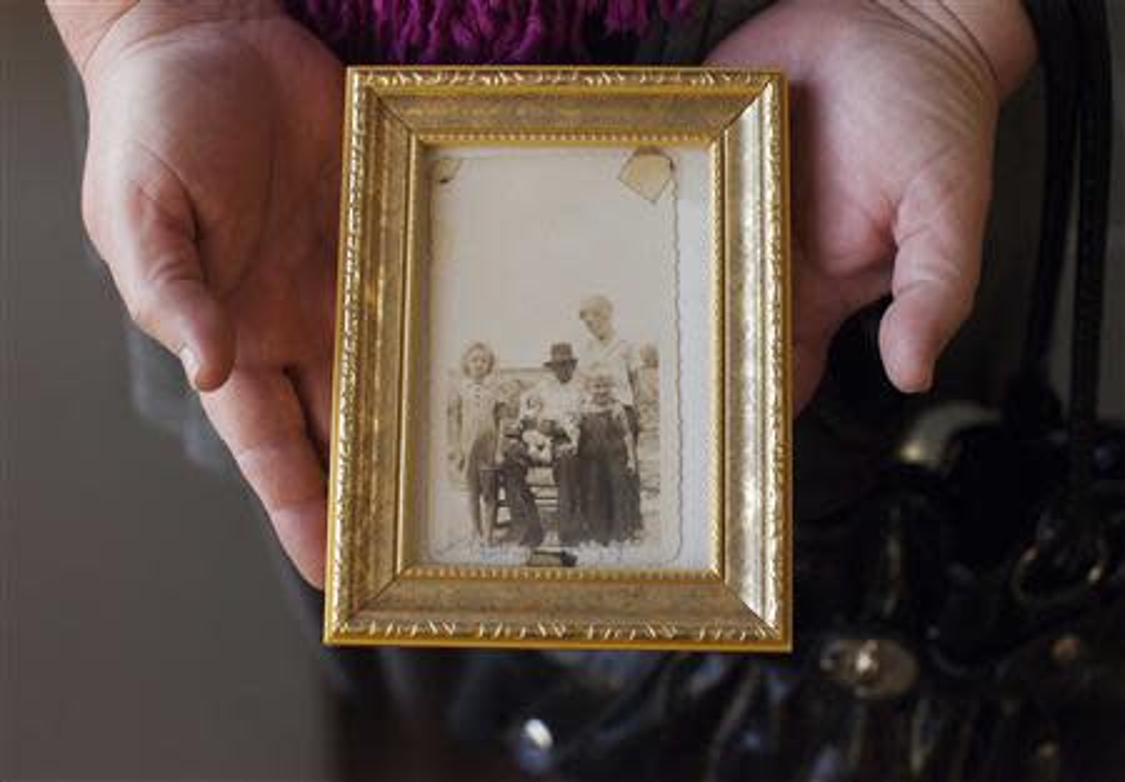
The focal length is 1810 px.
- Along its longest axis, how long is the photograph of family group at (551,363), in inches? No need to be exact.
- It measures roughly 5in.
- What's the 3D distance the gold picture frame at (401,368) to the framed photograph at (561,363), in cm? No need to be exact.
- Just about 4cm.
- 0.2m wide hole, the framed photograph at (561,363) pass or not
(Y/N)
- Y
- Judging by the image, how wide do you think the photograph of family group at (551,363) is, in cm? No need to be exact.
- Just about 7cm.
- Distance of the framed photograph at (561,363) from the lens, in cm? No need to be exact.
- It's roughly 51cm from the lens.
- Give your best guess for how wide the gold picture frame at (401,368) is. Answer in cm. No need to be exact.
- Roughly 12cm.
